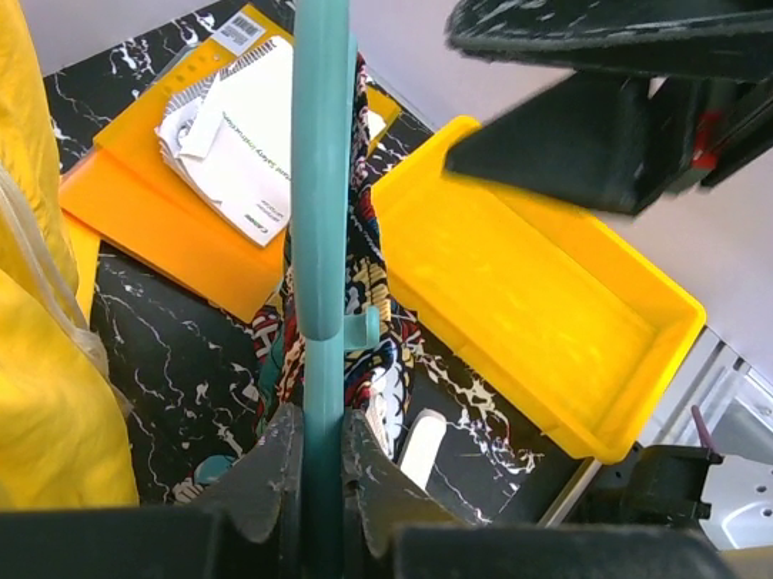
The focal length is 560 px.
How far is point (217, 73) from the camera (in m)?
0.629
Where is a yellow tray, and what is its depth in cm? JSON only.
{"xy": [538, 295], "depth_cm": 66.2}
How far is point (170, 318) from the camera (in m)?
0.555
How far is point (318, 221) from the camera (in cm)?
10.4
